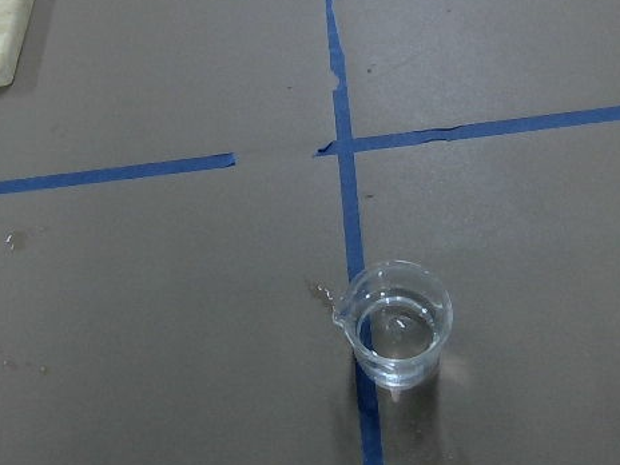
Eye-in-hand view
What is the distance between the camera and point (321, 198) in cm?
37.5 centimetres
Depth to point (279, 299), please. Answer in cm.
35.2 centimetres
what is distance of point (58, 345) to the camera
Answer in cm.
35.8 centimetres
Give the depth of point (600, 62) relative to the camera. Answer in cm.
38.9 centimetres
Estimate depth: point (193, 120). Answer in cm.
41.3 centimetres
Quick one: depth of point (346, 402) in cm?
32.4 centimetres
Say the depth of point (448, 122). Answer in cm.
38.6 centimetres
